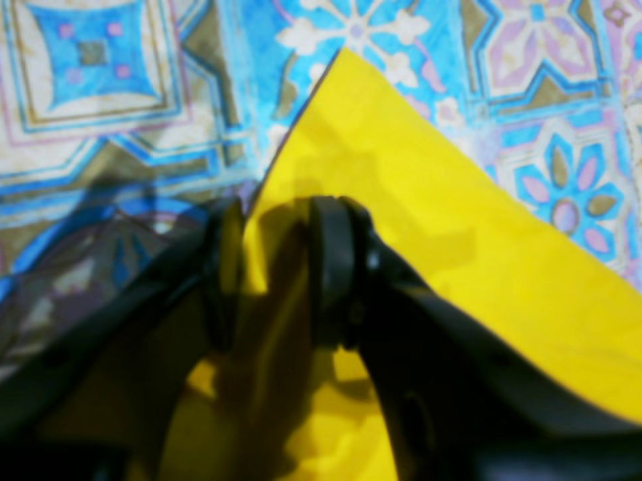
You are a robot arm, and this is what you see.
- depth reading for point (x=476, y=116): 15.4 centimeters
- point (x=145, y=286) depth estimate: 7.6 centimeters
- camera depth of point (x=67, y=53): 10.3 centimeters
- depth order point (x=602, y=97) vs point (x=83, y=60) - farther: point (x=602, y=97)
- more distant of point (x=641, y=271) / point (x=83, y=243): point (x=641, y=271)
